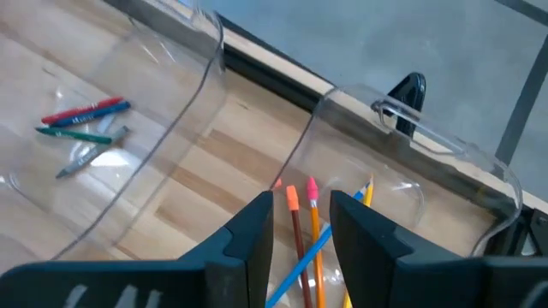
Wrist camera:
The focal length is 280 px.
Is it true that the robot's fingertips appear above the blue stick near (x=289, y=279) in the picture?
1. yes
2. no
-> 1
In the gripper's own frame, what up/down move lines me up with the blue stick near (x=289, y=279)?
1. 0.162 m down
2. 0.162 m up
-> 1
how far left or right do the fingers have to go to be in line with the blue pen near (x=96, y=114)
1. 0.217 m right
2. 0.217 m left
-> 2
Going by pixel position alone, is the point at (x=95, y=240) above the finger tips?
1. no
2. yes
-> 1
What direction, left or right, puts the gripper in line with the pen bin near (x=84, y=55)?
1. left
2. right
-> 1
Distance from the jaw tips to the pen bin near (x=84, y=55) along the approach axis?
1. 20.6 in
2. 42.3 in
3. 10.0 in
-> 3
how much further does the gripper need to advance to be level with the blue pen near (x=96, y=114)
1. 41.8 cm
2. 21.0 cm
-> 2
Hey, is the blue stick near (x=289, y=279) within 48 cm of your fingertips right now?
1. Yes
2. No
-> 1
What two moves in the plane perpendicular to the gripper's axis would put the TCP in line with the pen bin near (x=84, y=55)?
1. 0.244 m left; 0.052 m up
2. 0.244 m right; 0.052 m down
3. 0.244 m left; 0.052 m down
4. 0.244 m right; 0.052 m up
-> 1
